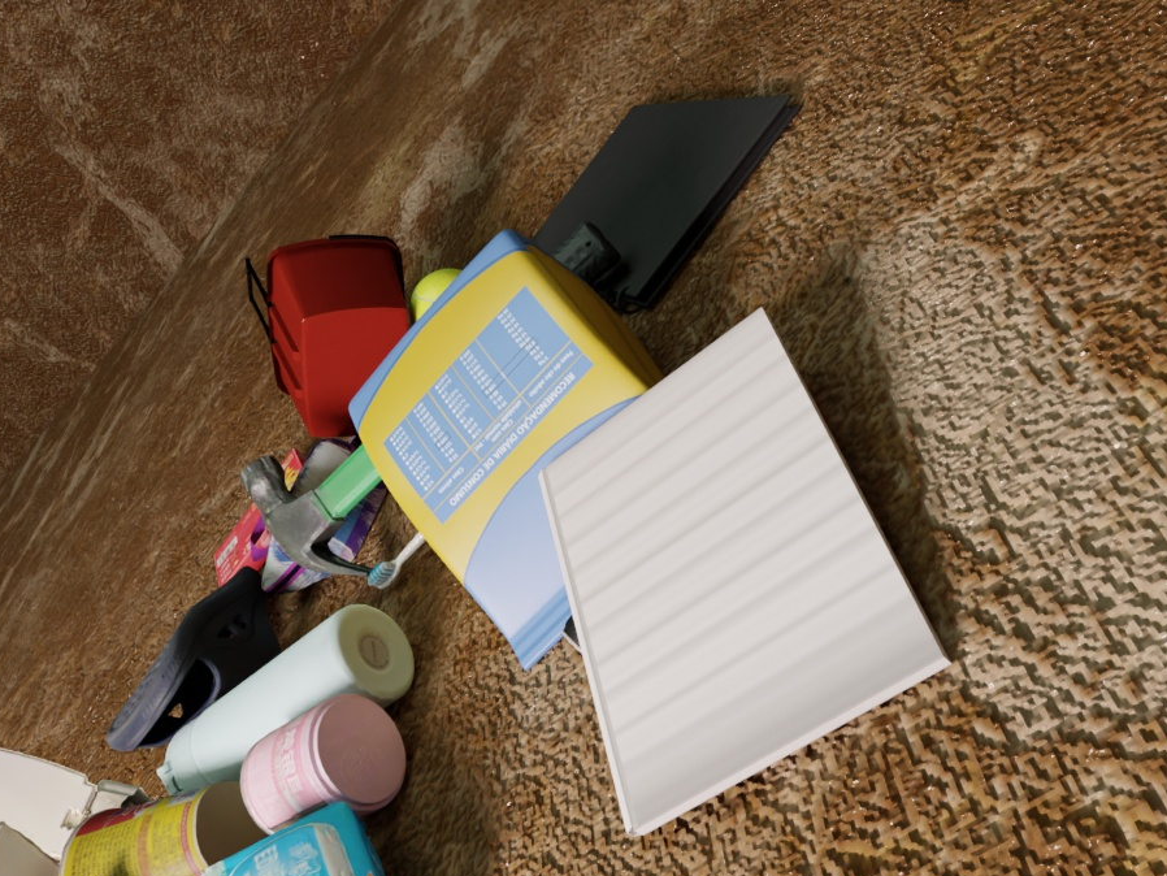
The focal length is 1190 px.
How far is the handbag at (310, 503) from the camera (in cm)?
98.8
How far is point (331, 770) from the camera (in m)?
0.647
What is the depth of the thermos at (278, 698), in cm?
77.4
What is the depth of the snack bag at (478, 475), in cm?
67.5
